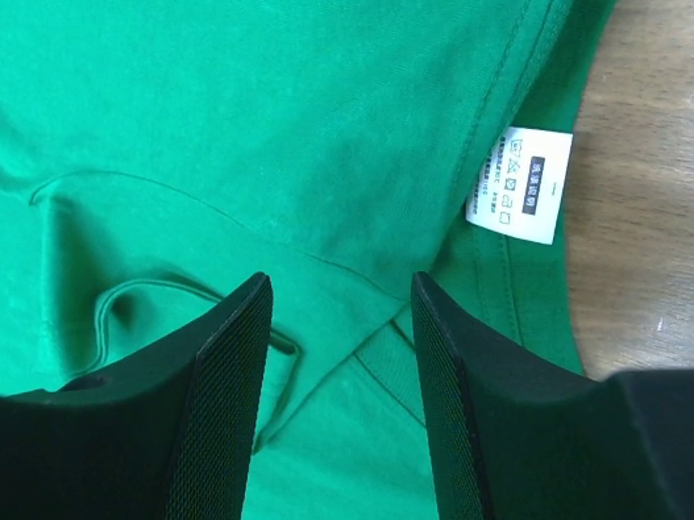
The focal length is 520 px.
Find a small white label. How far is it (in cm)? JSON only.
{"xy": [518, 192], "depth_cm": 14.6}
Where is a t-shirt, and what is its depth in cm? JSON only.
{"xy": [195, 94], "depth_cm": 19.8}
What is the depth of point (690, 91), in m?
0.13
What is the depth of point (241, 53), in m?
0.18
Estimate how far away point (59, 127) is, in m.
0.23
